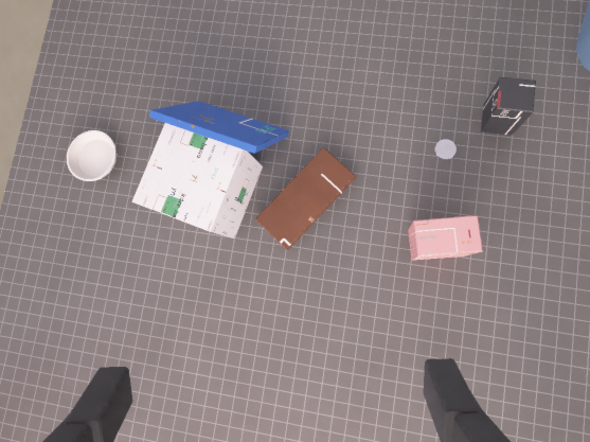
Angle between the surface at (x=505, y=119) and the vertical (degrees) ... 0
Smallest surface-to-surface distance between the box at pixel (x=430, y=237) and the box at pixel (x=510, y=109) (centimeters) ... 9
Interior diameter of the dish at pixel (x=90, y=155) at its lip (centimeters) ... 5
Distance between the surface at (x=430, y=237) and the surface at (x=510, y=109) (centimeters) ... 12
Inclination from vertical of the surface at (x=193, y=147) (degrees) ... 90
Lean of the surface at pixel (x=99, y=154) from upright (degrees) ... 90
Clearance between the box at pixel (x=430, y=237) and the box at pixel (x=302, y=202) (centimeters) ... 7
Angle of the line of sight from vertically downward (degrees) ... 11
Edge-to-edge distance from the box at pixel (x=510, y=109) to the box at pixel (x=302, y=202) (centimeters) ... 12
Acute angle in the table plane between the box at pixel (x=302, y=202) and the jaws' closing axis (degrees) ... 45
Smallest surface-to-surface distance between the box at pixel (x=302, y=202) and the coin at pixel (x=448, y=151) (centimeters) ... 7
